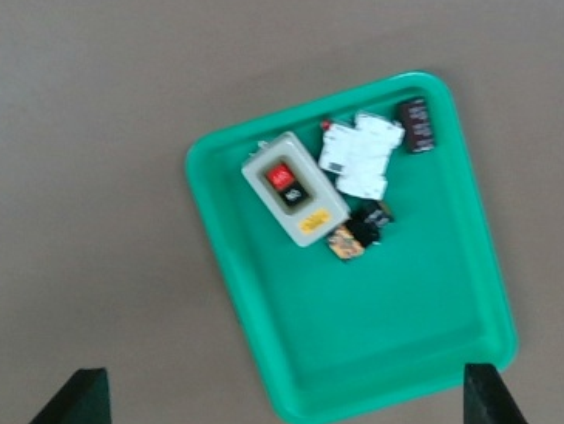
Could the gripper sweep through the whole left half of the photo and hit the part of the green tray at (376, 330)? No.
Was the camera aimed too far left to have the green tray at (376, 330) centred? Yes.
